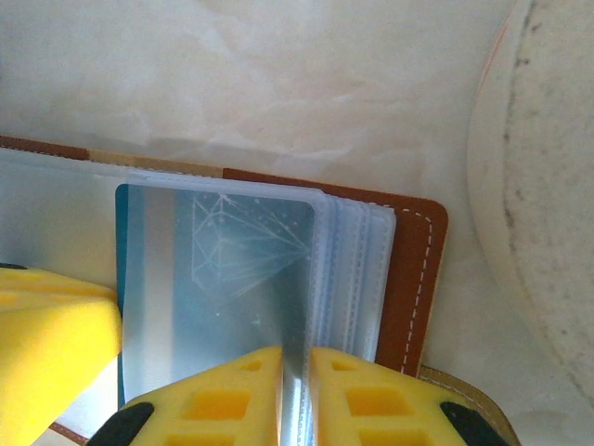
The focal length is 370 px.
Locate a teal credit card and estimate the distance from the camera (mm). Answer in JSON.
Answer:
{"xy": [223, 278], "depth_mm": 93}

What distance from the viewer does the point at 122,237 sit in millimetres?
99

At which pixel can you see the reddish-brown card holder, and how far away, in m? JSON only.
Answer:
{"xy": [411, 269], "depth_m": 0.084}

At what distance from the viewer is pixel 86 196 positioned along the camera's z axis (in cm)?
10.8

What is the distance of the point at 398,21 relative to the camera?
8.3cm

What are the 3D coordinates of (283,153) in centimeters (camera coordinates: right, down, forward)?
(-0.4, -1.9, 9.5)

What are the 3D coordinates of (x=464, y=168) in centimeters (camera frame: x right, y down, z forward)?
(3.8, -1.3, 8.3)

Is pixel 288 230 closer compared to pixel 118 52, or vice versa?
pixel 288 230

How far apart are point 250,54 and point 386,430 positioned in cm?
9.0

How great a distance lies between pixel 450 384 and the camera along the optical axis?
87 millimetres

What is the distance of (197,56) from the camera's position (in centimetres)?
9.9

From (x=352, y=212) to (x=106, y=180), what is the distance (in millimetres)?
72

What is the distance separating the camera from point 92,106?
11.2cm

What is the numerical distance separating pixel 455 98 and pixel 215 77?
0.061 meters

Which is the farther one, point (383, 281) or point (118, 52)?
point (118, 52)

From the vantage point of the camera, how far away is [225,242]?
9.1 cm

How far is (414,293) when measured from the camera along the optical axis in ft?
0.277

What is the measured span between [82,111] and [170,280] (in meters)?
0.063
